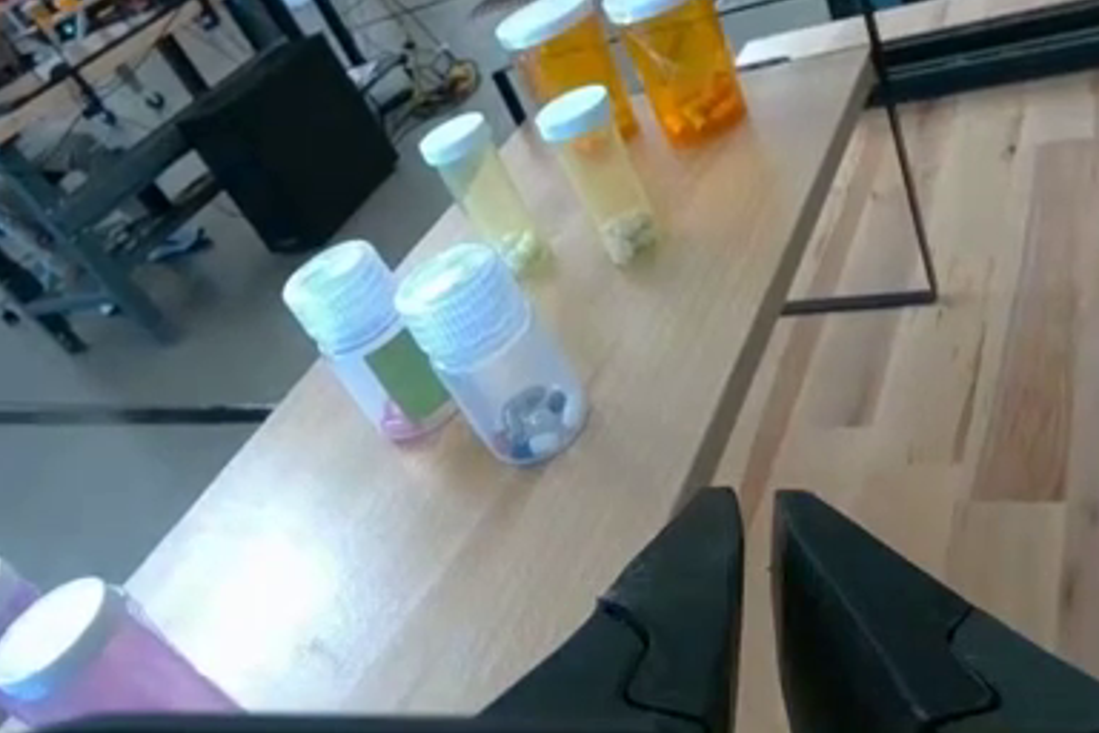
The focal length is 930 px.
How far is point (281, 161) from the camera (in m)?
2.991
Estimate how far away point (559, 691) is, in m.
0.061
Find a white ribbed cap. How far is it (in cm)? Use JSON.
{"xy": [465, 310], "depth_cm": 24.9}
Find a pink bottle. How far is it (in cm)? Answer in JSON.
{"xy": [84, 662], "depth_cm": 18.6}
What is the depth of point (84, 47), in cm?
292.7
